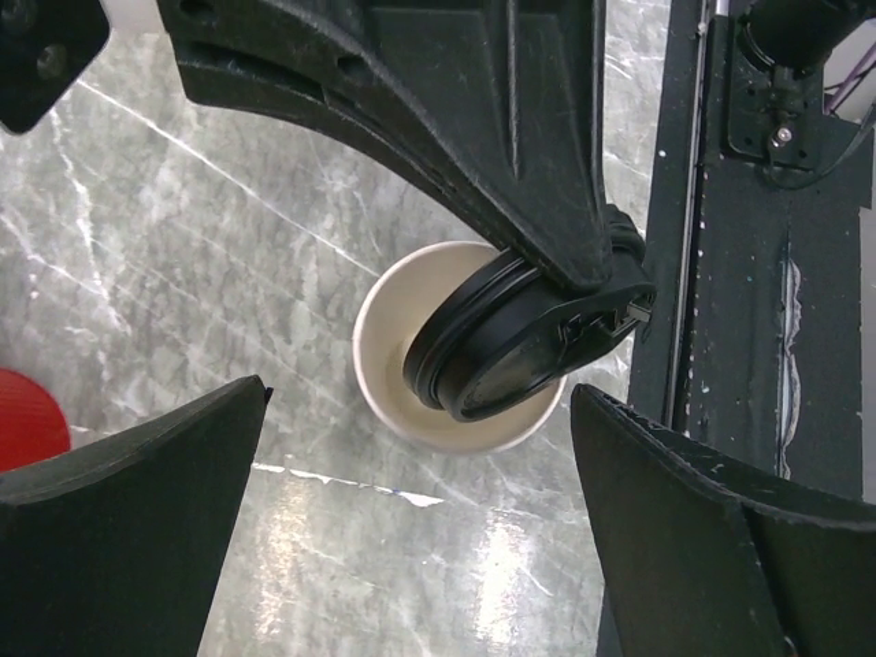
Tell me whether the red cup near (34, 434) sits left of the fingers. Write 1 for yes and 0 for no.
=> 1
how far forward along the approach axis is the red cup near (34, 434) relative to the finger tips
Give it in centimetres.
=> 4.9
